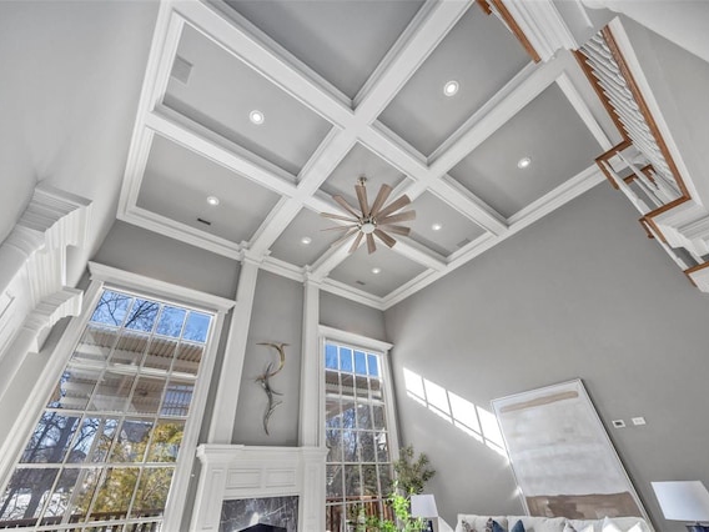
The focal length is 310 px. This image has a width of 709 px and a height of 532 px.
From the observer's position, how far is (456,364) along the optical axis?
5343mm

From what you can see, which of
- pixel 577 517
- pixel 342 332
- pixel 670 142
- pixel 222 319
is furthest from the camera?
pixel 342 332

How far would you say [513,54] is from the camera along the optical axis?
126 inches

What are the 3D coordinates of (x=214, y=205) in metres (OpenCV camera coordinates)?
(-2.13, -0.91, 4.65)

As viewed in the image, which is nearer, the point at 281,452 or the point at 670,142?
the point at 670,142

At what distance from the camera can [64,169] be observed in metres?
1.84

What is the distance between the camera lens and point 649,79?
1.54 metres

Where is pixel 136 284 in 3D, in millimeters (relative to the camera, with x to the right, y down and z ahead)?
(-3004, 250, 4208)

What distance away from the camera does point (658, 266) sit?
3743mm

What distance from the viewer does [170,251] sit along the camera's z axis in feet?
15.5

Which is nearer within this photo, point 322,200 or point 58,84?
point 58,84

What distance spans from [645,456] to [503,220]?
3.38 metres

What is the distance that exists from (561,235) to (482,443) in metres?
3.25

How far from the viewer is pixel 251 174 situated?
4.10 meters

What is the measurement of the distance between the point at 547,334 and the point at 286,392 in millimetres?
3918

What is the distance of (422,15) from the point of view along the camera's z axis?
2.87 meters

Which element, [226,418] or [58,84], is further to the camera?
[226,418]

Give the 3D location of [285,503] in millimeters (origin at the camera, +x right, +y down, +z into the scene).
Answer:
(-923, 3137, 4094)

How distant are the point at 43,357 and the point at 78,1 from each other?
359 cm

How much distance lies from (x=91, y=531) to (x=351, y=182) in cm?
484

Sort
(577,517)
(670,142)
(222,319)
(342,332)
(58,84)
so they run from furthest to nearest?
(342,332), (222,319), (577,517), (670,142), (58,84)

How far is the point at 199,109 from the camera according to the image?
3503 mm

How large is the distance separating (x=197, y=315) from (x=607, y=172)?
529 centimetres
